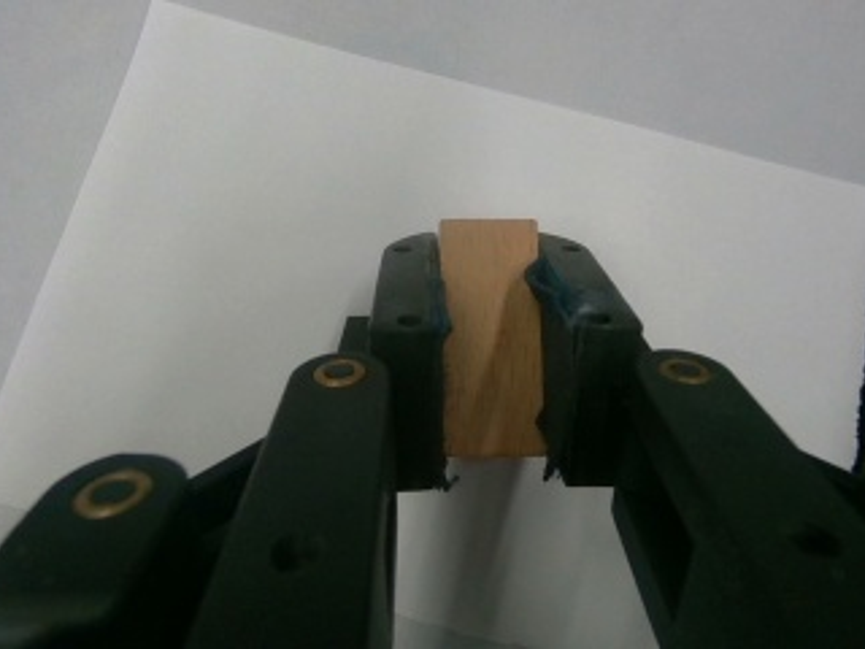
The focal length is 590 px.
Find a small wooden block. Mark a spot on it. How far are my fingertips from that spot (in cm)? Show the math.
Where the fingertips would meet: pixel (477, 299), depth ≈ 10.8 cm
Small wooden block: pixel (490, 336), depth ≈ 9.8 cm
Ahead = object depth − fingertip depth = 9.8 − 10.8 = -1.0 cm
Right of the fingertips ≈ 0.2 cm
Down from the fingertips ≈ 0.7 cm
Straight-line distance = √(ahead² + right² + down²) = √((-1.0)² + 0.2² + 0.7²) = 1.2 cm
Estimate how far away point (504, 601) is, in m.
0.101
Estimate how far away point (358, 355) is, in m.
0.082
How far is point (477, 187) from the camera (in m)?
0.114
